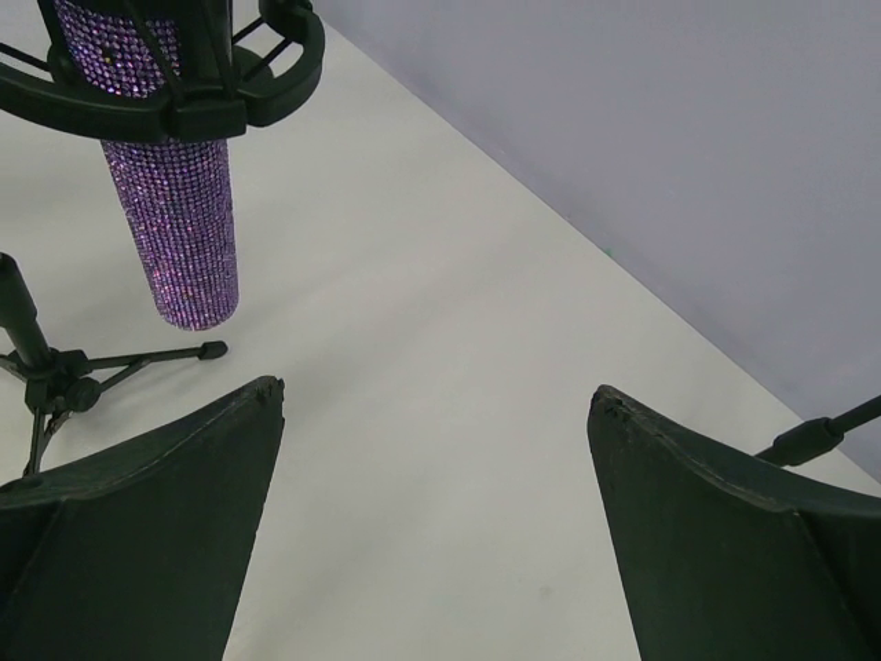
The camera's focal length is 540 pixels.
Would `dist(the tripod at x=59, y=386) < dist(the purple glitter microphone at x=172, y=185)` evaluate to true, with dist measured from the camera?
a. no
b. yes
a
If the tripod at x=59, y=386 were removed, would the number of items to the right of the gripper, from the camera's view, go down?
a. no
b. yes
a
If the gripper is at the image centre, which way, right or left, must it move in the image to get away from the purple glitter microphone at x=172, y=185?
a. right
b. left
a
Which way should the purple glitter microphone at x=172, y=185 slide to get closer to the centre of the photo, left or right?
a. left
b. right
b
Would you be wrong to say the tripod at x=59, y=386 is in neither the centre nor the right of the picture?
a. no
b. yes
a
